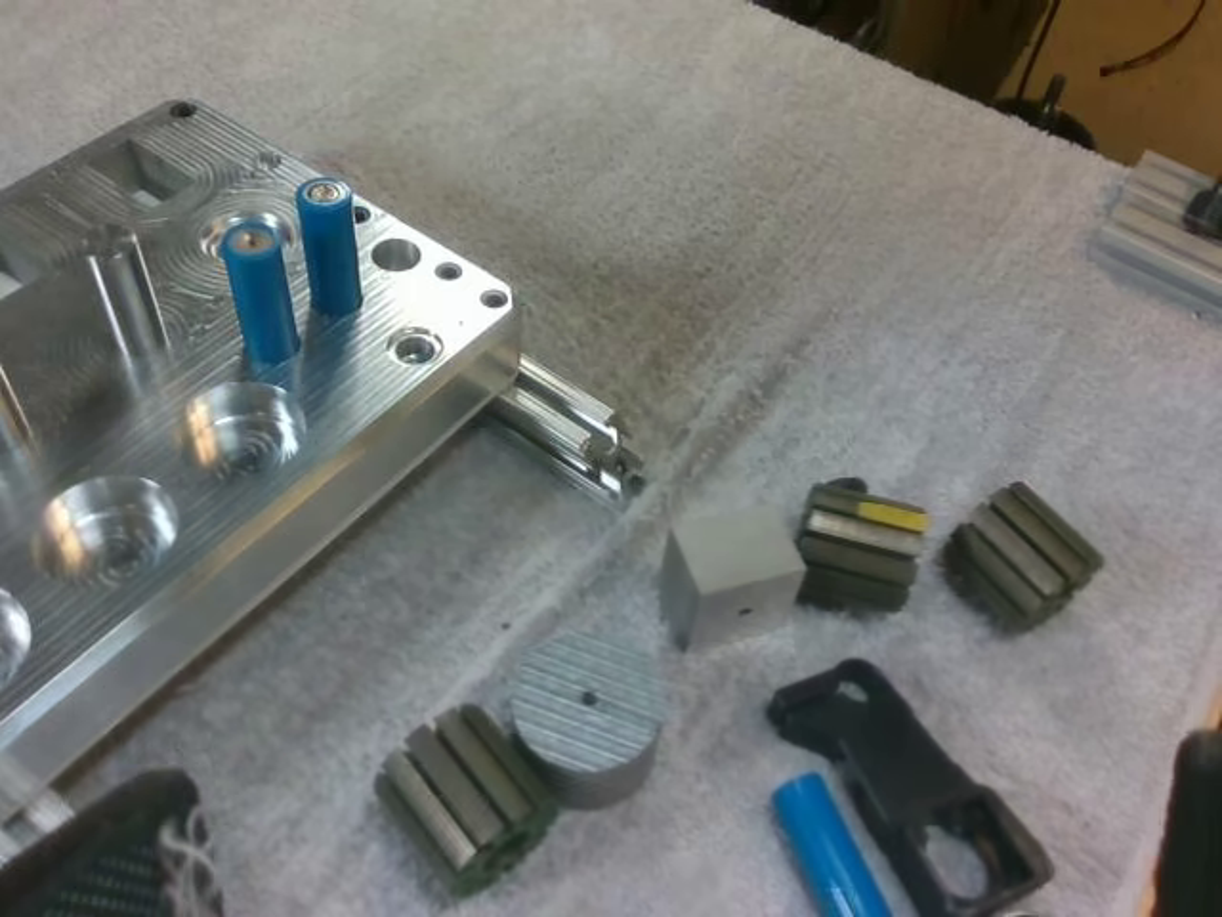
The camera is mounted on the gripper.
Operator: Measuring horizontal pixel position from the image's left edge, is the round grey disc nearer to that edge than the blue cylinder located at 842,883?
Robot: Yes
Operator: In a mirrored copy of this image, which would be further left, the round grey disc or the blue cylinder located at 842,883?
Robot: The blue cylinder
